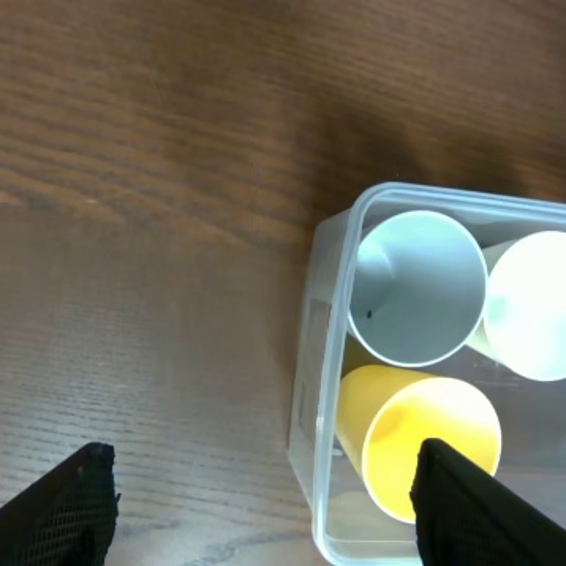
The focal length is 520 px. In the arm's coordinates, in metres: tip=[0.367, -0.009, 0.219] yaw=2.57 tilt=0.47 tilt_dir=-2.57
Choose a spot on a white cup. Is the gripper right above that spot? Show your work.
White cup: pixel (543, 332)
Where the gripper would land: (177, 325)
Error right in the picture ~ 0.191 m
Error up in the picture ~ 0.003 m
Picture right, in the arm's axes = (cos(yaw), sin(yaw)) = (cos(2.57), sin(2.57)) = (-0.841, 0.541)
Picture up, in the arm's axes = (-sin(yaw), cos(yaw)) = (-0.541, -0.841)
Move = error right * picture right + error up * picture up = 0.191 * (-0.841, 0.541) + 0.003 * (-0.541, -0.841) = (-0.162, 0.101) m
Goal = tip + move = (0.367, -0.009) + (-0.162, 0.101) = (0.205, 0.092) m
Length of the move = sqrt((-0.162)**2 + 0.101**2) = 0.191 m
Lined up (within 0.02 m)? 0.191 >= 0.02, so no
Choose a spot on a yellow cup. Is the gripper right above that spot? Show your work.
Yellow cup: pixel (451, 410)
Where the gripper would land: (177, 325)
Error right in the picture ~ 0.143 m
Error up in the picture ~ -0.039 m
Picture right, in the arm's axes = (cos(yaw), sin(yaw)) = (cos(2.57), sin(2.57)) = (-0.841, 0.541)
Picture up, in the arm's axes = (-sin(yaw), cos(yaw)) = (-0.541, -0.841)
Move = error right * picture right + error up * picture up = 0.143 * (-0.841, 0.541) + (-0.039) * (-0.541, -0.841) = (-0.099, 0.110) m
Goal = tip + move = (0.367, -0.009) + (-0.099, 0.110) = (0.268, 0.101) m
Length of the move = sqrt((-0.099)**2 + 0.110**2) = 0.148 m
Lined up (within 0.02 m)? 0.148 >= 0.02, so no
